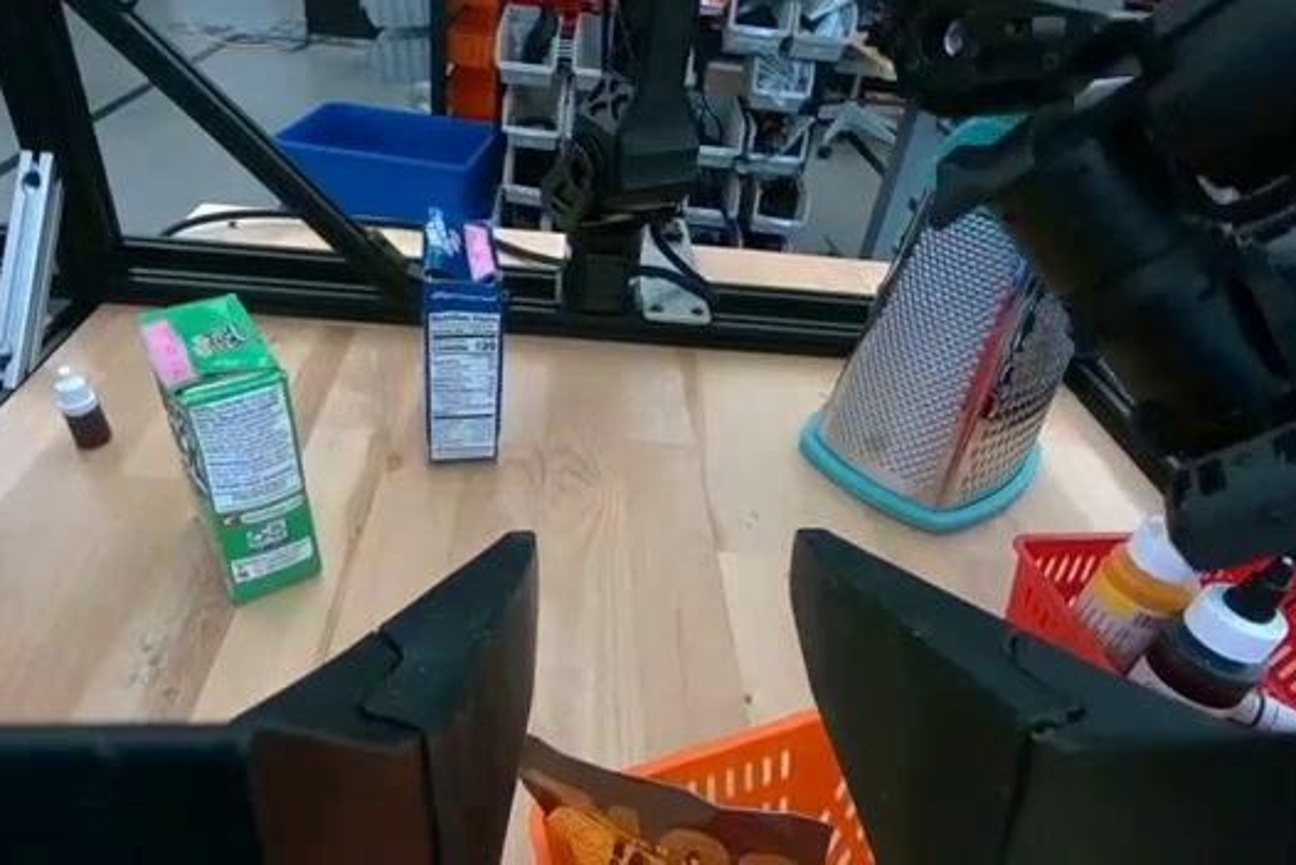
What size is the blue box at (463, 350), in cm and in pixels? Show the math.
True size ≈ 13.0 cm
Edges: (463, 225), (463, 459)
Apparent size = 459 - 225 = 234 px
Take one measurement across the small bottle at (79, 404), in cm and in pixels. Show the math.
True size ≈ 4.6 cm
Edges: (62, 367), (98, 445)
Apparent size = √((98 - 62)² + (445 - 367)²) = 86 px
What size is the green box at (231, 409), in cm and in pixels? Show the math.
True size ≈ 13.3 cm
Edges: (197, 303), (287, 582)
Apparent size = √((287 - 197)² + (582 - 303)²) = 293 px
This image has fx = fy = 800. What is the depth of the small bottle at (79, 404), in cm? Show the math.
Distance = focal length · true size / apparent size = 800 · 4.6 / 86 = 42.8 cm
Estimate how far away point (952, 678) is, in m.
0.068
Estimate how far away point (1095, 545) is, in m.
0.379
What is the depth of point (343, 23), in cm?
375.7
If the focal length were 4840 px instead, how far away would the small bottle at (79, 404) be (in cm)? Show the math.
Distance = focal length · true size / apparent size = 4840 · 4.6 / 86 = 258.9 cm
